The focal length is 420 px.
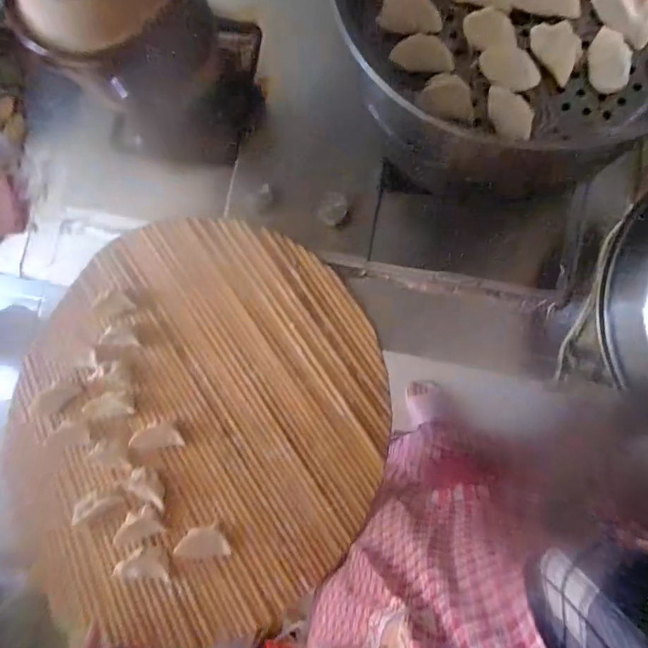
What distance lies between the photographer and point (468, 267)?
0.54 m

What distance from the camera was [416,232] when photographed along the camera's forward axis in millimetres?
539

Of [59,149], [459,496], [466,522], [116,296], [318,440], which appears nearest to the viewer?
[466,522]

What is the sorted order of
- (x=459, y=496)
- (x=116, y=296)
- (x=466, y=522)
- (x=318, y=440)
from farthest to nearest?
(x=116, y=296), (x=318, y=440), (x=459, y=496), (x=466, y=522)

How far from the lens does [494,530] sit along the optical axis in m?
0.36

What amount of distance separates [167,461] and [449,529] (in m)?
0.35

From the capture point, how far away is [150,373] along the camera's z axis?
568 millimetres

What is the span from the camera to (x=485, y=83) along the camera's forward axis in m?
0.37

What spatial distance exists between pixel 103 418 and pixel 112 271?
203 millimetres

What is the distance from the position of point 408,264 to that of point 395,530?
0.32 m

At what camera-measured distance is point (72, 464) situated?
55.0cm

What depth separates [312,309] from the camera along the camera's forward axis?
21.40 inches

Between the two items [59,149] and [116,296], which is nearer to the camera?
[116,296]

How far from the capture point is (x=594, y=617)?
19.2 centimetres

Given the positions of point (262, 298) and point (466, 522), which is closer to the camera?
point (466, 522)

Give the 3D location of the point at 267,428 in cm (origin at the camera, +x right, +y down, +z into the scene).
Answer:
(-7.3, 13.3, 53.9)

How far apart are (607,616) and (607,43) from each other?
435 millimetres

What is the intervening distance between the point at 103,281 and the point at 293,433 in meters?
0.35

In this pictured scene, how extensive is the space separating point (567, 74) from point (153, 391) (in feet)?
1.91

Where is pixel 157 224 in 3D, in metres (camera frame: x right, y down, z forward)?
(-0.231, -0.139, 0.581)

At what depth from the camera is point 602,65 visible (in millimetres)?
365

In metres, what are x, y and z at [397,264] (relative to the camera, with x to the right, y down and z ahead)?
(0.099, -0.080, 0.550)

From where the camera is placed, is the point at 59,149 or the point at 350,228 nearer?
the point at 350,228
